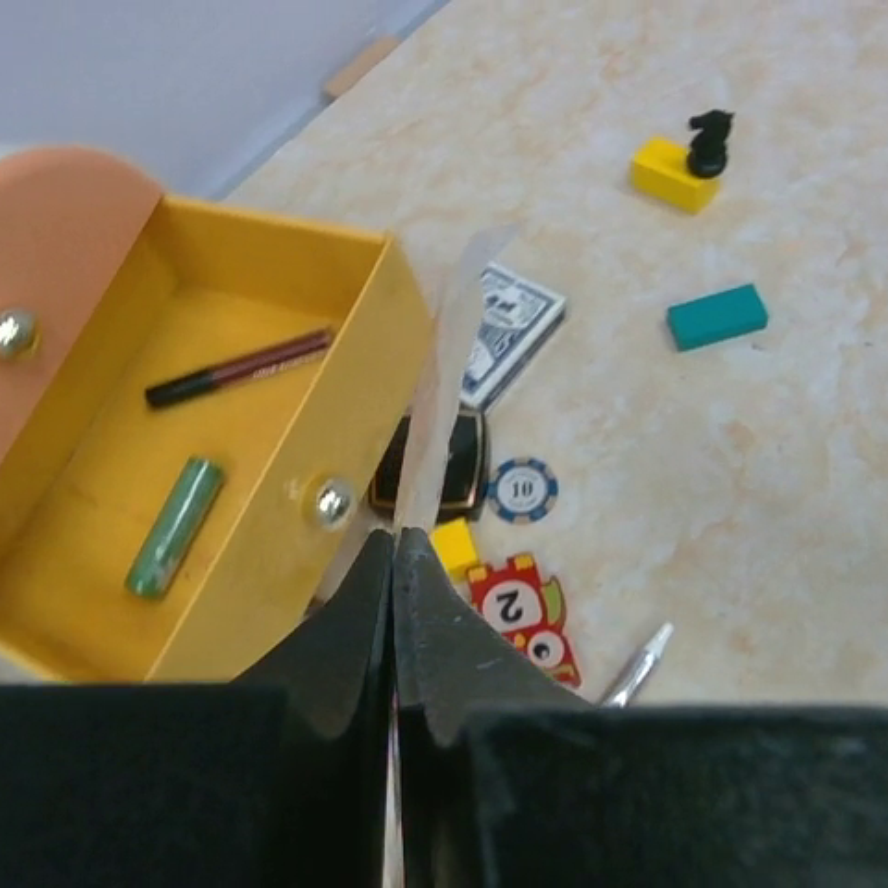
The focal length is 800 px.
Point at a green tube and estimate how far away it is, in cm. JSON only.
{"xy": [200, 480], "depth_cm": 37.5}
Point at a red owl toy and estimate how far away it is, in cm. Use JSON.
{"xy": [517, 600], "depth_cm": 40.7}
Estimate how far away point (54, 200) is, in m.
0.33
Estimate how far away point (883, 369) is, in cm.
42.7
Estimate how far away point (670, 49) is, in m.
0.58
